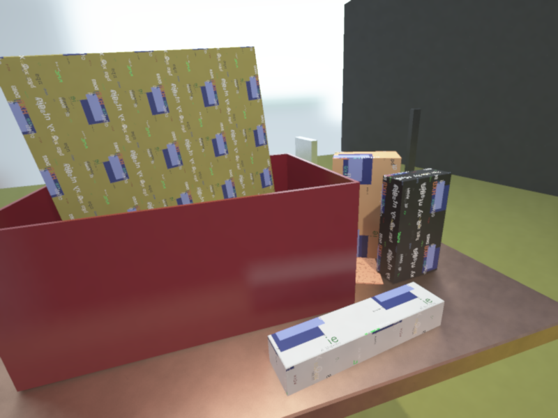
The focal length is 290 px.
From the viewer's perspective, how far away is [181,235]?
28.6 centimetres

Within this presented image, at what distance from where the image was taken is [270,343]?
0.291 meters

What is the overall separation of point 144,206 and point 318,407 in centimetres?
29.1

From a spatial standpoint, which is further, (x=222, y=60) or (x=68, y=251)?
(x=222, y=60)

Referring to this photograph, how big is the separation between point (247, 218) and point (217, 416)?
18.3cm

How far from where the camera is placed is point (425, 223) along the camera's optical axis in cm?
41.0

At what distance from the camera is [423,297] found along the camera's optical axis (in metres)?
0.340

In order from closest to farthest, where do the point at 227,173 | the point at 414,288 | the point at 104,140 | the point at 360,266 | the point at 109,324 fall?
the point at 109,324 → the point at 104,140 → the point at 414,288 → the point at 227,173 → the point at 360,266

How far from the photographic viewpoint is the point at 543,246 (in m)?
1.753

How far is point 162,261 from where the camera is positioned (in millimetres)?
289

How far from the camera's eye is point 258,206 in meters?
0.300

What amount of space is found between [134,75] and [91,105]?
5.7cm

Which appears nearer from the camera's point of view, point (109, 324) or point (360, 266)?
point (109, 324)

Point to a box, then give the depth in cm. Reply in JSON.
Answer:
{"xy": [141, 127], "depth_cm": 33.4}

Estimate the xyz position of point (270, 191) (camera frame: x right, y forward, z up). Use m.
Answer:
(-0.013, 0.463, 0.029)

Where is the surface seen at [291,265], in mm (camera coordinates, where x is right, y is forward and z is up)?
(14, 335, -66)

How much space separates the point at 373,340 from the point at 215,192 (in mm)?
271

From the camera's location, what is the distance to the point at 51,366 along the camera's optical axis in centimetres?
28.9
